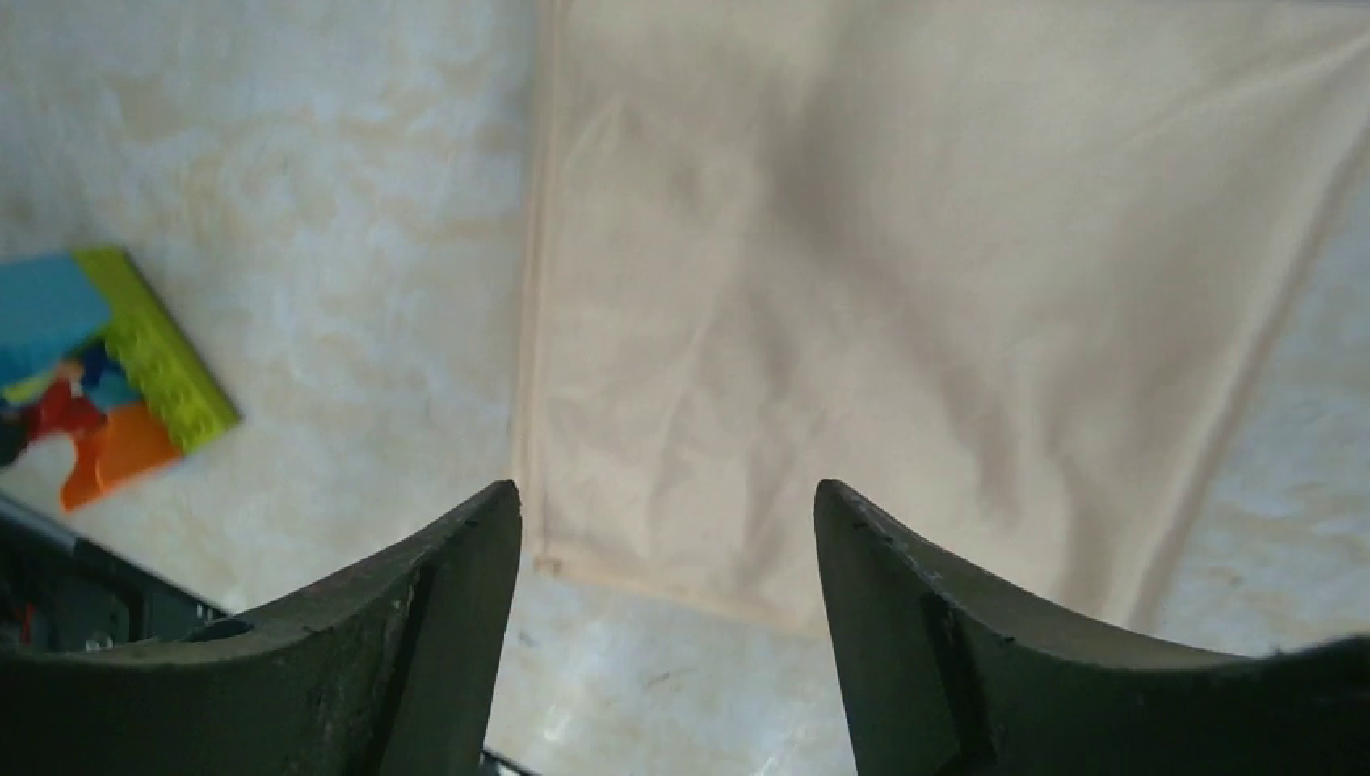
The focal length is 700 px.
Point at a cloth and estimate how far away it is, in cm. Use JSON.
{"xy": [929, 227], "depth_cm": 23.3}
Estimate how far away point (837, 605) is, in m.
0.126
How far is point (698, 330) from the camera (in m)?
0.263
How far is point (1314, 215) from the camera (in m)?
0.207
